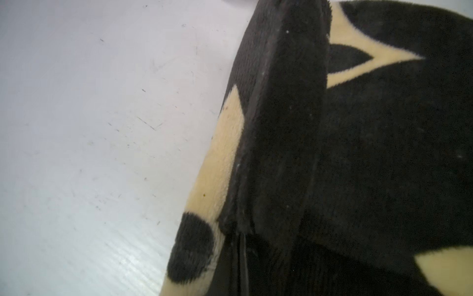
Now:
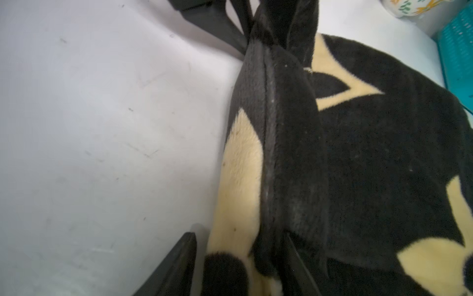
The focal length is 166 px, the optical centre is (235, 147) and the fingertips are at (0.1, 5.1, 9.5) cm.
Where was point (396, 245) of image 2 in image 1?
[415, 246]
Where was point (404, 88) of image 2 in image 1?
[461, 49]
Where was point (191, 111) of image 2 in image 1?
[193, 90]
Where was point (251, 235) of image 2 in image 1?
[220, 203]
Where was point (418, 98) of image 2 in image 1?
out of view
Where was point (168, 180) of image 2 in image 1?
[168, 149]
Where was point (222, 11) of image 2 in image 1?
out of view
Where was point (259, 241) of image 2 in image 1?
[224, 210]
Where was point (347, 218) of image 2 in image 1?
[344, 204]
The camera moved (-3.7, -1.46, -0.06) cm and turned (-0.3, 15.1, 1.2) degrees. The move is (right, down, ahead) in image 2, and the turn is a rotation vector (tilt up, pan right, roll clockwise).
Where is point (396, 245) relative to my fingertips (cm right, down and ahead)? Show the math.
Match in image 1: (415, 246)
Lens distortion: small
Corrected for the turn = (415, 246) rotated by (0.3, -15.1, -1.2) degrees = (341, 223)
Disparity in x = 341 - 396 = -55 px
Pixels from centre = 341 - 235 = 106 px
Depth = (focal length * move right - pixels from centre * move ahead) / disparity = (166 * (-3.7) - 106 * (-0.06)) / (-55) = (-614.2 - (-6.36)) / (-55) = -607.84 / (-55) = 11.1 cm
Right of the camera ≈ 10.8 cm
Down from the camera ≈ 6.2 cm
From the fingertips = (right, down, depth) - fingertips = (10.8, 6.2, 11.1) - (0.1, 5.1, 9.5) = (10.7, 1.1, 1.6) cm
Would closing now pinch that exact spot? no
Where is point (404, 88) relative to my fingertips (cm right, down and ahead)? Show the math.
Match in image 1: (461, 49)
Lens distortion: small
Corrected for the turn = (461, 49) rotated by (0.3, -15.1, -1.2) degrees = (366, 69)
Disparity in x = 366 - 404 = -38 px
Pixels from centre = 366 - 235 = 131 px
Depth = (focal length * move right - pixels from centre * move ahead) / disparity = (166 * (-3.7) - 131 * (-0.06)) / (-38) = (-614.2 - (-7.86)) / (-38) = -606.34 / (-38) = 16.0 cm
Right of the camera ≈ 16.4 cm
Down from the camera ≈ -5.2 cm
From the fingertips = (right, down, depth) - fingertips = (16.4, -5.2, 16.0) - (0.1, 5.1, 9.5) = (16.3, -10.3, 6.5) cm
Would closing now pinch that exact spot? no
